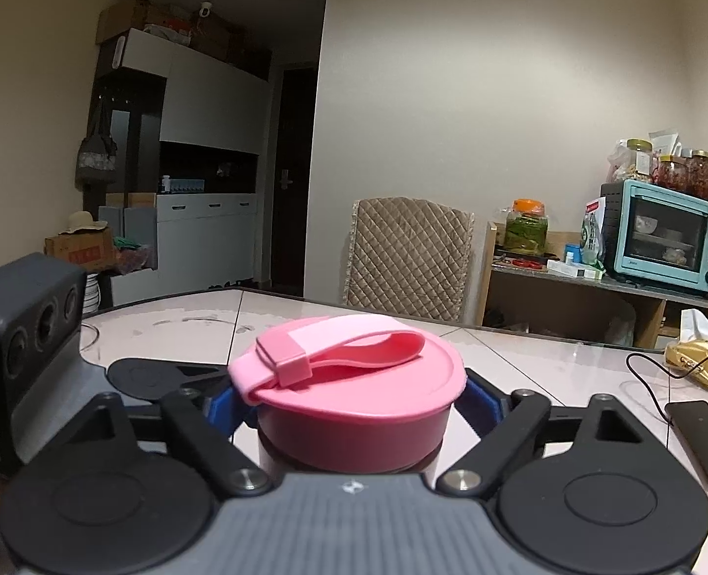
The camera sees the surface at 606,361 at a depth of 1.5 feet.
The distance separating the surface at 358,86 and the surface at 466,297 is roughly 3.0 feet.
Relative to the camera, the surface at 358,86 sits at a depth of 4.2 feet.
